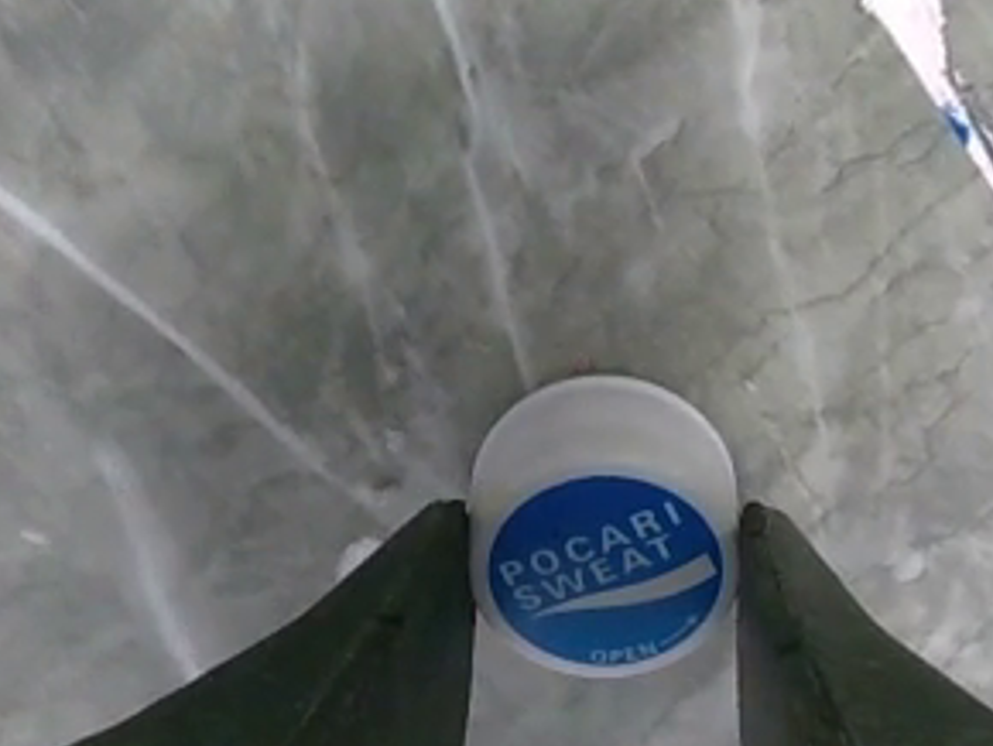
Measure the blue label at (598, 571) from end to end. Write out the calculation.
Real size ≈ 2.5 cm
Edges: (487, 571), (720, 571)
Apparent size = 720 − 487 = 233 px
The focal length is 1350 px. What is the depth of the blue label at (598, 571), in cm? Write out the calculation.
Depth = focal length × real size ÷ apparent size = 1350 × 2.5 ÷ 233 = 14.5 cm
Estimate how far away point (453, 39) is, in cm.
13.1
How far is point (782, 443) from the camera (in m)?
0.154
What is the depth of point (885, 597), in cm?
16.4
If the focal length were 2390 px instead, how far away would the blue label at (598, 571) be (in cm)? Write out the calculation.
Depth = focal length × real size ÷ apparent size = 2390 × 2.5 ÷ 233 = 25.6 cm
